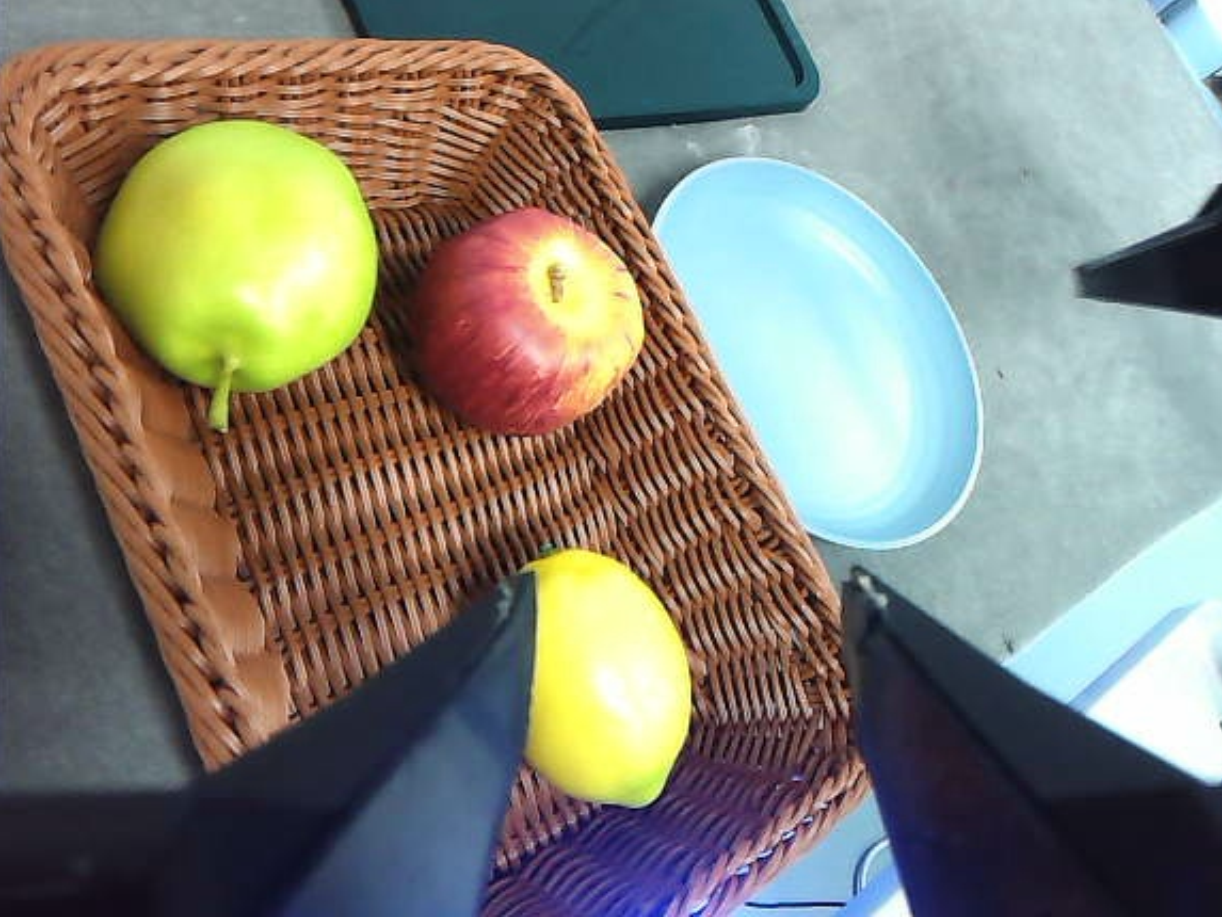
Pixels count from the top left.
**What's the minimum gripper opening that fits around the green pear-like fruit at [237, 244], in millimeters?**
75

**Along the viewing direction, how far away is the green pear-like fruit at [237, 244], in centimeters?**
25.2

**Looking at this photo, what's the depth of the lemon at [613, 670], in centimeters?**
10.0

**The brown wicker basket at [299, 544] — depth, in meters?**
0.298

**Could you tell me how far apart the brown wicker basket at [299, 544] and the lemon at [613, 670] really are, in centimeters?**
22.9

